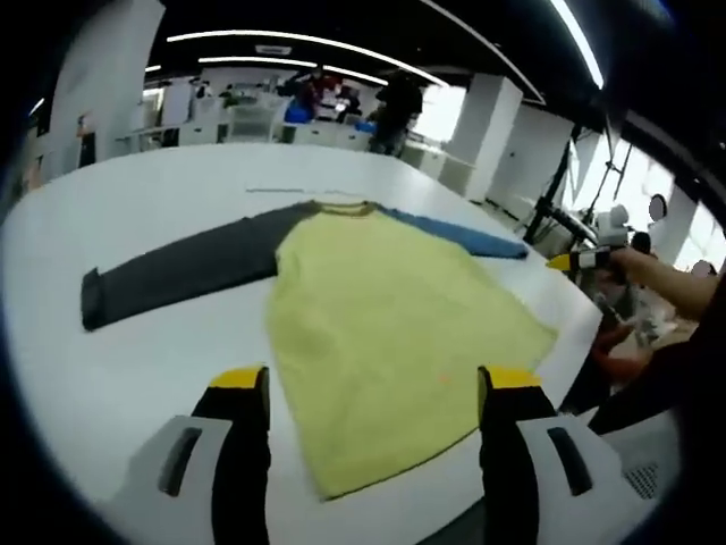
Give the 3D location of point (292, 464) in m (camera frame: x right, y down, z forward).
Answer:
(-0.054, 0.131, 0.112)

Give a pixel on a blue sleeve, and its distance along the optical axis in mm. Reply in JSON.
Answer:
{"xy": [454, 231], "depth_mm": 514}

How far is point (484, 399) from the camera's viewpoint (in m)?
0.08

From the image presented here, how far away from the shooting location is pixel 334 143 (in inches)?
87.19

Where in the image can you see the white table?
[170,341]

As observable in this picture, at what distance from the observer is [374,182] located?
67.8 cm

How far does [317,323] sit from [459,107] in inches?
217.62

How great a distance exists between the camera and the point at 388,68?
4.50 metres

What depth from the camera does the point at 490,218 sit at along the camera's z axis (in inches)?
28.70

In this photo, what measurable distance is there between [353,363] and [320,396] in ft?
0.14

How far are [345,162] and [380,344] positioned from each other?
74.1 centimetres

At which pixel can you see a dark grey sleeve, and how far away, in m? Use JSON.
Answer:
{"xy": [183, 273], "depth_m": 0.213}

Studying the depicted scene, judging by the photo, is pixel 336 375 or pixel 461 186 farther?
pixel 461 186

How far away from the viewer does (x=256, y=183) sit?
47.0 centimetres

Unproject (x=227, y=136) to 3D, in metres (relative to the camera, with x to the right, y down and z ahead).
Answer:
(-1.317, -1.176, 1.648)

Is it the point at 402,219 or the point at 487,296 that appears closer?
the point at 487,296

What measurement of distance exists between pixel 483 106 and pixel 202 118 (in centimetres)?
434.3

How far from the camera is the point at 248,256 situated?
0.27 m

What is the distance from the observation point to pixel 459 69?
11.445 ft

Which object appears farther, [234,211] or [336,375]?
[234,211]
